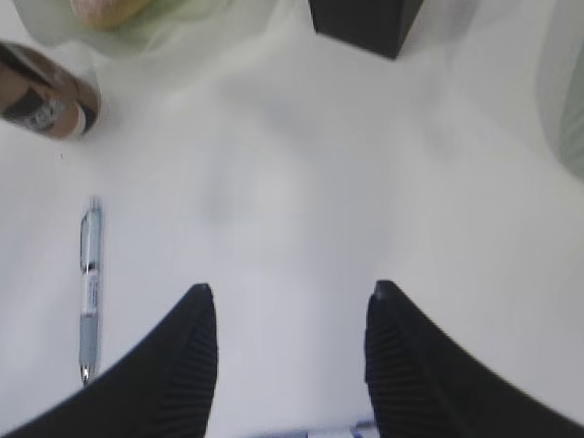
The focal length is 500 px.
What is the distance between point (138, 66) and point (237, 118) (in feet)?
0.337

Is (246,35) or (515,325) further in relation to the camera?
(246,35)

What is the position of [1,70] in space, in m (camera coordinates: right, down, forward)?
(-0.188, -0.096, 0.321)

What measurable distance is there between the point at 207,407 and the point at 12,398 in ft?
1.242

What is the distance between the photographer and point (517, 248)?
0.364 metres

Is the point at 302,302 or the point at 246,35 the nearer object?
the point at 302,302

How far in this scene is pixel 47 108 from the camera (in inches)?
14.33

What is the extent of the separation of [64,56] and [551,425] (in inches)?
18.48

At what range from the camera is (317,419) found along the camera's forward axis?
1.224 feet

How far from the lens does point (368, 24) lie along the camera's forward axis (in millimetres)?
354

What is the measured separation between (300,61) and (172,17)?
119 mm

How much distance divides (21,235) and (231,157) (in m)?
0.190

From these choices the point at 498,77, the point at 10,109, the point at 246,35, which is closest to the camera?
the point at 10,109

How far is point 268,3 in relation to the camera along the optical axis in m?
0.416

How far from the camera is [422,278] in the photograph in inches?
14.63

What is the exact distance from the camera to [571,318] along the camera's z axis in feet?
1.159

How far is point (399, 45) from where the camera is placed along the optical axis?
0.372 meters

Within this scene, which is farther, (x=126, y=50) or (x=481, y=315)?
(x=126, y=50)

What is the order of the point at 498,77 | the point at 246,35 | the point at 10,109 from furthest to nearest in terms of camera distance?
the point at 246,35
the point at 498,77
the point at 10,109

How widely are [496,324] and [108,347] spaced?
294 mm

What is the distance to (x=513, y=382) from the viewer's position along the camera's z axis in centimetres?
35.6

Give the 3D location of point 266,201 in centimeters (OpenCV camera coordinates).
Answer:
(-2.0, -1.4, 39.6)

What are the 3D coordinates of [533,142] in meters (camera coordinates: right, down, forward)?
(0.179, -0.057, 0.369)
